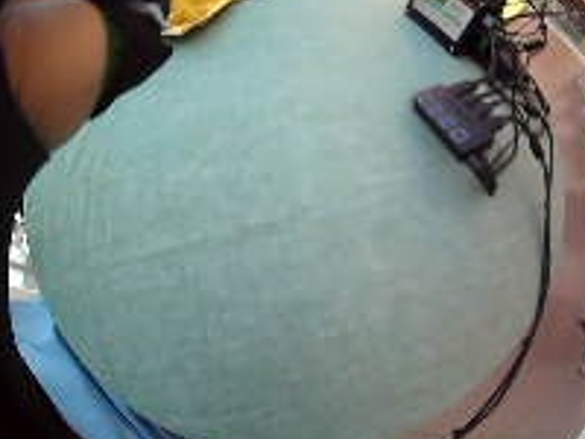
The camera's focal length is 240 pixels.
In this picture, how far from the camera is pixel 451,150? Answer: About 18.4 centimeters
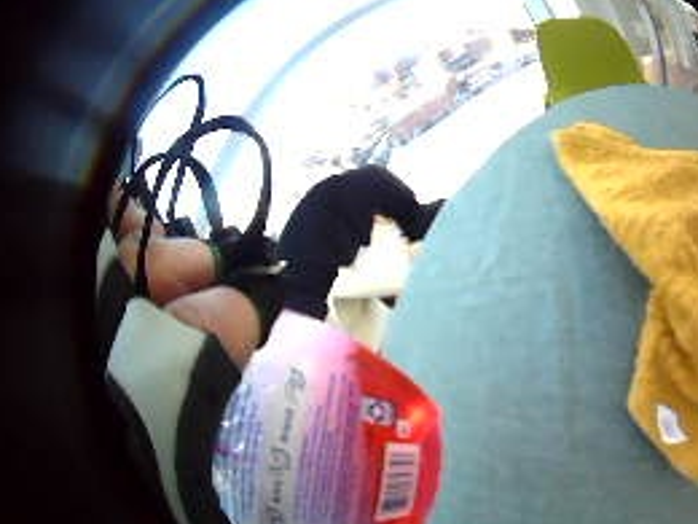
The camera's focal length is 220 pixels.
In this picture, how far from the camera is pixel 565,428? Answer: About 6.3 centimeters
